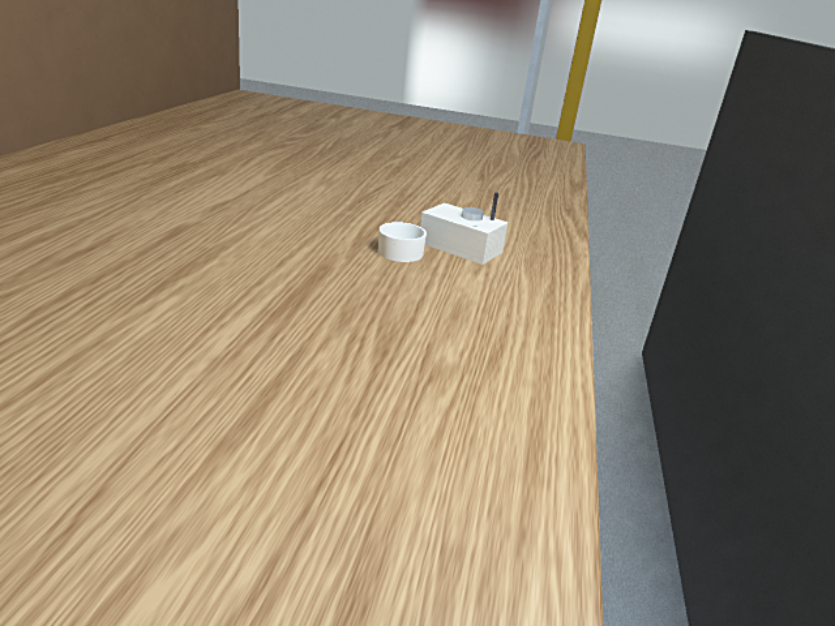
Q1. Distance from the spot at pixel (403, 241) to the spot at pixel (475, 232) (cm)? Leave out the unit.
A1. 11

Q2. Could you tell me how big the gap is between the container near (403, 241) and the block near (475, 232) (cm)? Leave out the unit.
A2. 2

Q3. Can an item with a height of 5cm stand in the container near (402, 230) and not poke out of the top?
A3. nope

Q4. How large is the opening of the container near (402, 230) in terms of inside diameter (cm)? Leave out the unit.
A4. 6

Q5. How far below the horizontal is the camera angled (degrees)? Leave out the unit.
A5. 28

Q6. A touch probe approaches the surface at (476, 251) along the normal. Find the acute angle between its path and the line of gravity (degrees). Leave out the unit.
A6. 89

